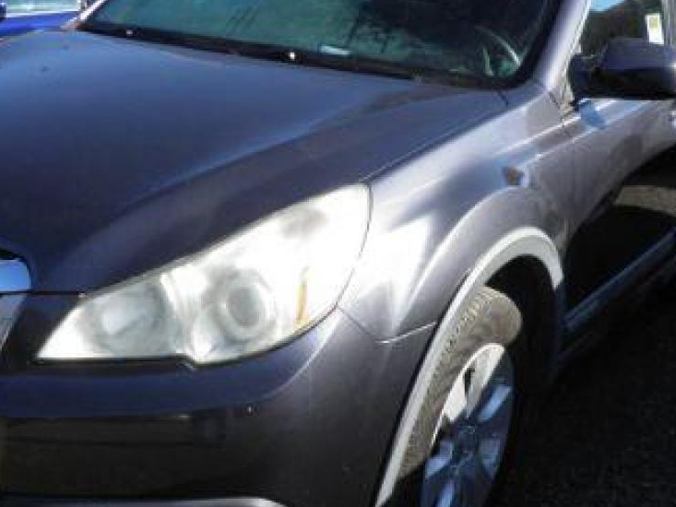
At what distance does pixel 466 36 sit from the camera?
10.3 feet

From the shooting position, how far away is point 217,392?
203 centimetres

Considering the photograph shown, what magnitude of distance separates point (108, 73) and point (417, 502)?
1363 mm

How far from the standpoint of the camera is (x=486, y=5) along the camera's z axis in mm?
3201

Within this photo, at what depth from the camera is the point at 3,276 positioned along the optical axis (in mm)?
2085

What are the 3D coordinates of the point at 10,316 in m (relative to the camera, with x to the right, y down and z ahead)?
(-0.62, 0.12, 2.07)

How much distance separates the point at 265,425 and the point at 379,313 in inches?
13.3

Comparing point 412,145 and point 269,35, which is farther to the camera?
point 269,35

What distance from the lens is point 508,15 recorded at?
10.4ft

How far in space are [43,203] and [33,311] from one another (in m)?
0.25

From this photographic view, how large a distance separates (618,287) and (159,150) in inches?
71.1

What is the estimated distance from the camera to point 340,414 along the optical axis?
2159 millimetres

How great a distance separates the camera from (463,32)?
3.15 meters

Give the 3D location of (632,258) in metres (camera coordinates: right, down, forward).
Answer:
(0.97, 0.02, 3.68)

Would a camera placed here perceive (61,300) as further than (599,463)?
No

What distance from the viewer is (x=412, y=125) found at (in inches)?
102

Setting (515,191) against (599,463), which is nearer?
(515,191)

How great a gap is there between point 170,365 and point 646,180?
7.05 ft

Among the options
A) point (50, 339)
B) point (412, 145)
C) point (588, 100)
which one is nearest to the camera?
point (50, 339)

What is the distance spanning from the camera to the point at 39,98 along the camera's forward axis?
269cm

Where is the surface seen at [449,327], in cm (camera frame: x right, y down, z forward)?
(24, 16, 239)

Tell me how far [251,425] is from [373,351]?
0.31 m

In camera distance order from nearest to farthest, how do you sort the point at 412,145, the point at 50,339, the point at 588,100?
the point at 50,339 < the point at 412,145 < the point at 588,100
